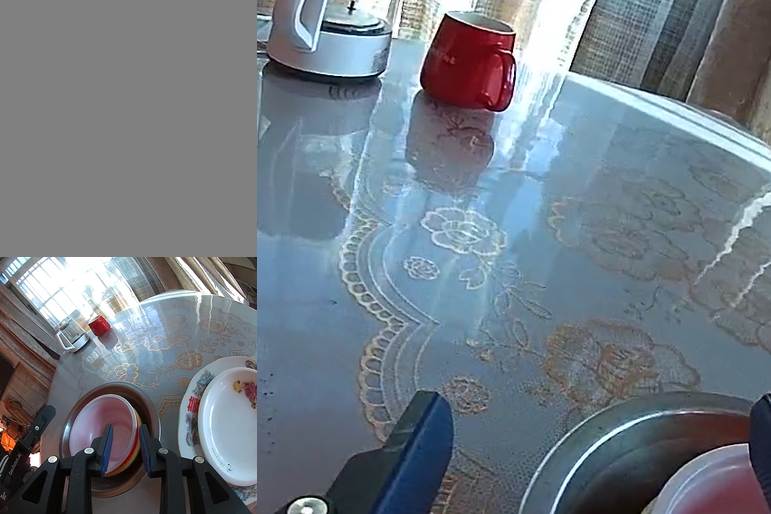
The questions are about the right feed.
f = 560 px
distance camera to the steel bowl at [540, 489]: 0.149 meters.
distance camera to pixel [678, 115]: 0.866 meters.
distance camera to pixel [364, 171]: 0.388 meters.
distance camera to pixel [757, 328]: 0.370 meters.
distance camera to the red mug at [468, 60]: 0.519 meters.
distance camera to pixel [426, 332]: 0.272 meters.
